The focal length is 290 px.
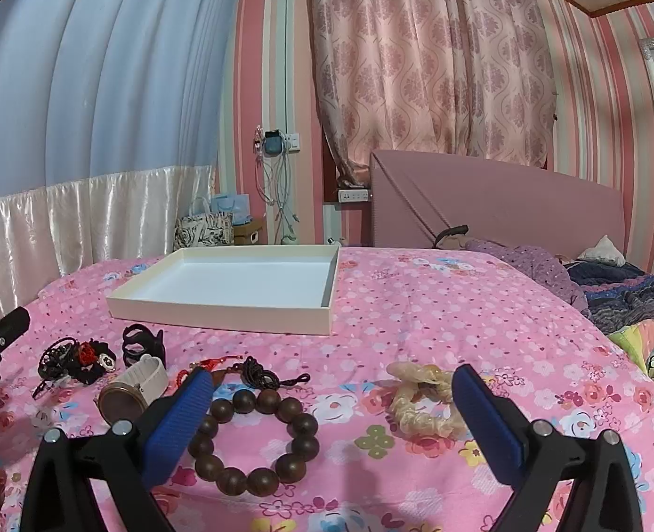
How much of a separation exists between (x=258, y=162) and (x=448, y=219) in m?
0.97

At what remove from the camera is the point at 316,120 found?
4.212 feet

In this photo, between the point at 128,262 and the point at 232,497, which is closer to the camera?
the point at 232,497

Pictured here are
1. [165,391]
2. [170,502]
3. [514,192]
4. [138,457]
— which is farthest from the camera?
[514,192]

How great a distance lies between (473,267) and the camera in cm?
48.9

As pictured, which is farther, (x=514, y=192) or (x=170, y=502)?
(x=514, y=192)

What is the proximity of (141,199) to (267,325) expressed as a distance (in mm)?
766

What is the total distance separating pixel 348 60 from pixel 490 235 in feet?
3.67

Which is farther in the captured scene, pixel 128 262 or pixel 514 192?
pixel 514 192

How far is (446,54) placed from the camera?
107.4 cm

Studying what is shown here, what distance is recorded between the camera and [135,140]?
696 millimetres

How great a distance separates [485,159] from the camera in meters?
1.31

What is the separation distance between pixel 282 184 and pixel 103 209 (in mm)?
884

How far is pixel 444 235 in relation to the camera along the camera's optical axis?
128.1cm

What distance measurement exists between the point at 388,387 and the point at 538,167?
172.6 cm

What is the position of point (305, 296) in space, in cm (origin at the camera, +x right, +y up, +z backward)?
(-3.0, -4.2, -40.1)

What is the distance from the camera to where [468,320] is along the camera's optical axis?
0.32m

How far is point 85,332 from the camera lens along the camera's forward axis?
0.968 ft

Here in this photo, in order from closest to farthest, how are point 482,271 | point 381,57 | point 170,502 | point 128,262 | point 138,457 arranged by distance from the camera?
point 138,457, point 170,502, point 482,271, point 128,262, point 381,57

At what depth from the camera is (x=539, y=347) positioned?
249 mm

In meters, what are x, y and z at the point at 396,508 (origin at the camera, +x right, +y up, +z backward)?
(0.039, -0.136, -0.118)

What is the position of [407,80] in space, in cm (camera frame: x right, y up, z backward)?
(38.6, 90.7, -116.7)

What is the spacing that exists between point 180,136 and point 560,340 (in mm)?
1125
